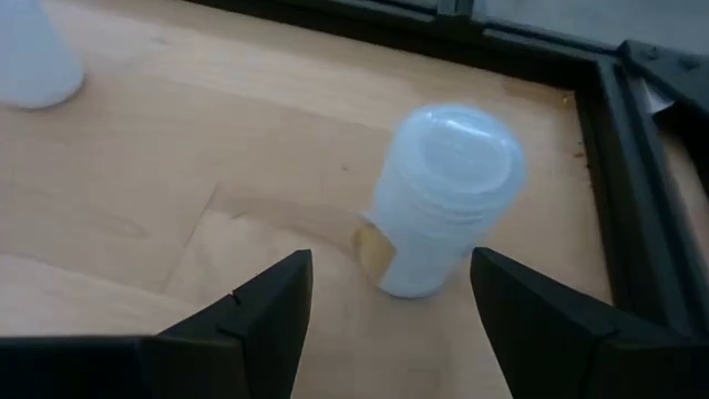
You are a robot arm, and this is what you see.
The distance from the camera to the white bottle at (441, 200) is 8 cm.
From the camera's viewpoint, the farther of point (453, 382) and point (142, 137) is point (142, 137).
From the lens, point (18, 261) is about 12 cm away.
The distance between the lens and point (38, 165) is 14 cm.
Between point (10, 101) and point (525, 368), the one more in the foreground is point (525, 368).
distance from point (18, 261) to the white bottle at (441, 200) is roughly 14 cm
